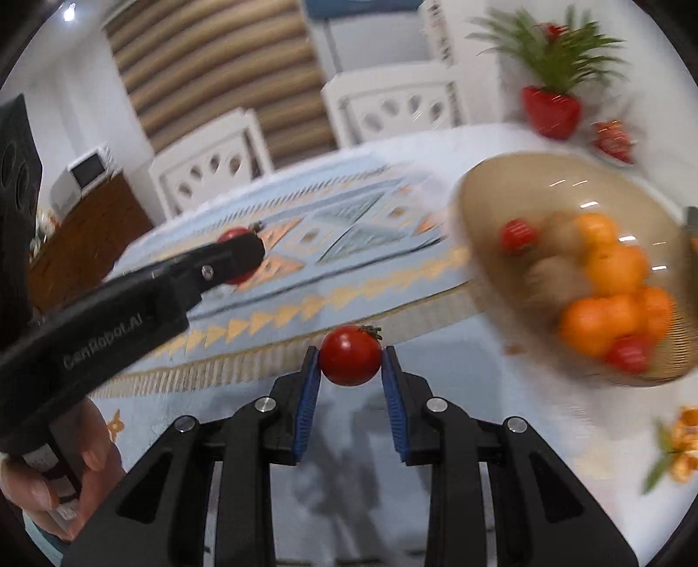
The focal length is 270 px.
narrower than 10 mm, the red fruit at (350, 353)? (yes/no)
no
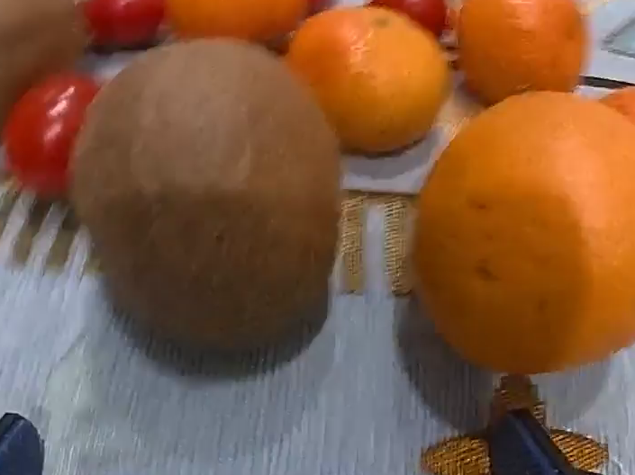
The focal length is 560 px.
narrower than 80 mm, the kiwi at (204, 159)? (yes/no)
yes
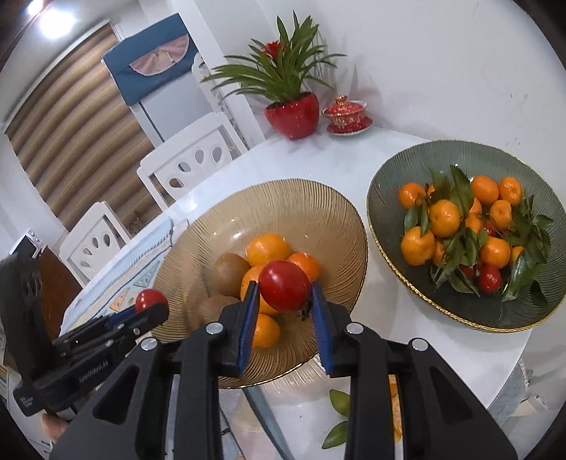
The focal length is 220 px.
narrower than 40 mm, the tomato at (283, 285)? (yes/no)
yes
